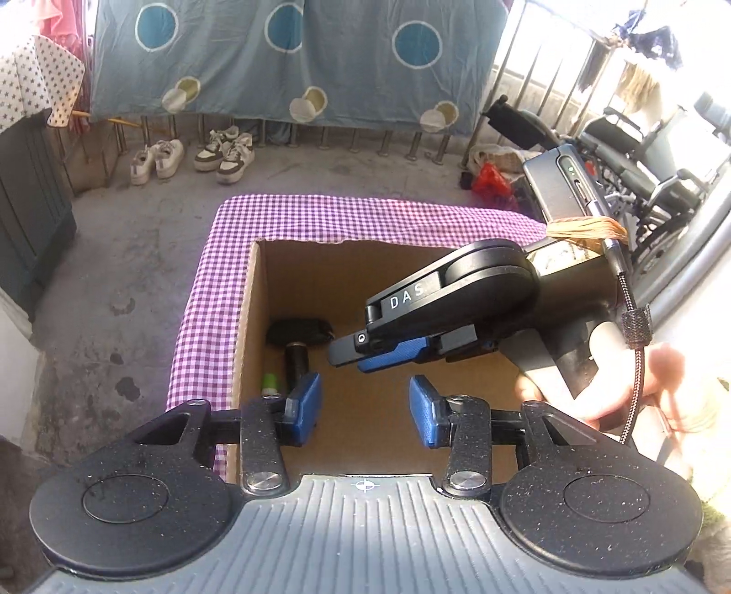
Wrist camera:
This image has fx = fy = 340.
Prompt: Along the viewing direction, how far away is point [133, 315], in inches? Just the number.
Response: 30.4

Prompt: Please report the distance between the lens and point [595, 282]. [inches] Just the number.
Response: 5.3

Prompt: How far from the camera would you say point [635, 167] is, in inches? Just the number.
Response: 41.0

